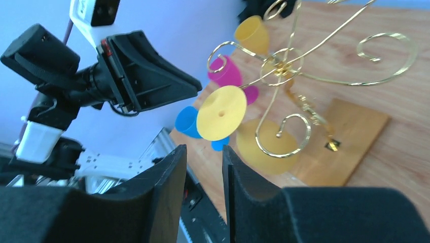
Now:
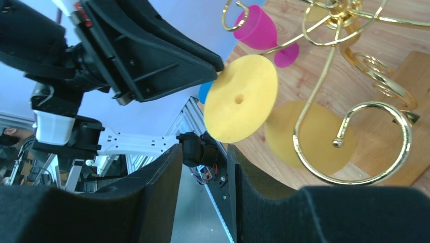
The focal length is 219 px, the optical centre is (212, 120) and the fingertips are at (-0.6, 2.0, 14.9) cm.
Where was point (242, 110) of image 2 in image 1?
[223, 120]
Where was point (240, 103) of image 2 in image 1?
[221, 116]
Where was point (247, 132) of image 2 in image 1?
[226, 133]
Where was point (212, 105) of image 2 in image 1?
[202, 117]
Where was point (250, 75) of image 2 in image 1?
[228, 98]
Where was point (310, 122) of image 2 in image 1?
[265, 132]
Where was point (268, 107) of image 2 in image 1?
[240, 118]
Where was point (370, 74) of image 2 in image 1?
[304, 108]
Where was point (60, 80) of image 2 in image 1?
[65, 94]
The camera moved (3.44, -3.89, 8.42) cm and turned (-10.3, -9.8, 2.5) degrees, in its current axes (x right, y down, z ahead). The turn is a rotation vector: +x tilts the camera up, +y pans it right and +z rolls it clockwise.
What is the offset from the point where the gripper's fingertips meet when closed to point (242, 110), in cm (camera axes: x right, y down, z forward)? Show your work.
In image 1: (223, 120)
Lens distortion: small
With the camera's turn undone = (223, 120) rotated by (10.3, 9.8, -2.5) degrees = (261, 78)
Disparity in y = 78 − 110 = -32 px
Pixels from centre = 78 − 120 = -42 px
Depth = (focal length × move down − pixels from centre × move ahead) ÷ disparity = (219 × (-3.89) − (-42) × 8.42) ÷ (-32) = (-851.91 − (-353.64)) ÷ (-32) = -498.27 ÷ (-32) = 15.6 cm
Right of the camera = (x − centre x) × depth ÷ focal length = (242 − 212) × 15.6 ÷ 219 = 2.1 cm
Down from the camera = (y − centre y) × depth ÷ focal length = (110 − 120) × 15.6 ÷ 219 = -0.7 cm
Offset = (right, down, depth) − fingertips = (2.1, -0.7, 15.6) − (-0.6, 2.0, 14.9) = (2.7, -2.7, 0.7) cm
Between the fingers? no
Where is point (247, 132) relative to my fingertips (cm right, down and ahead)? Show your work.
In image 1: (226, 133)
Lens distortion: small
With the camera's turn undone = (226, 133) rotated by (10.3, 9.8, -2.5) degrees = (264, 92)
Disparity in y = 92 − 132 = -40 px
Pixels from centre = 92 − 120 = -28 px
Depth = (focal length × move down − pixels from centre × move ahead) ÷ disparity = (219 × (-3.89) − (-28) × 8.42) ÷ (-40) = (-851.91 − (-235.76)) ÷ (-40) = -616.15 ÷ (-40) = 15.4 cm
Right of the camera = (x − centre x) × depth ÷ focal length = (247 − 212) × 15.4 ÷ 219 = 2.5 cm
Down from the camera = (y − centre y) × depth ÷ focal length = (132 − 120) × 15.4 ÷ 219 = 0.8 cm
Offset = (right, down, depth) − fingertips = (2.5, 0.8, 15.4) − (-0.6, 2.0, 14.9) = (3.1, -1.2, 0.5) cm
Between the fingers? maybe
